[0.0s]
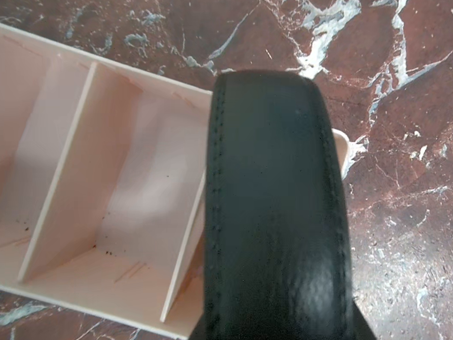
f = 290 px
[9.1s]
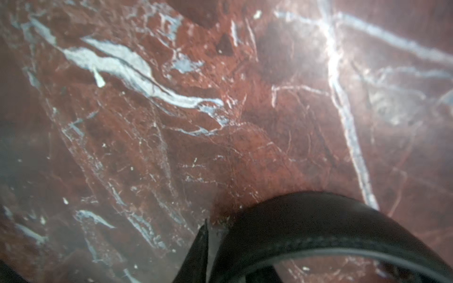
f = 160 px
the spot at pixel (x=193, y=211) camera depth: 103mm
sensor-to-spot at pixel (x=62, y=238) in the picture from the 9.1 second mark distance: 140mm
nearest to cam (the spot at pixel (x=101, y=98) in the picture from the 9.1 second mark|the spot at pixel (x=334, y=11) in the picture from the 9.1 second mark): the spot at pixel (x=334, y=11) in the picture from the 9.1 second mark
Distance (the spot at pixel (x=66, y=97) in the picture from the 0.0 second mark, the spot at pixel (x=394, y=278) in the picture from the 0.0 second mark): 281mm
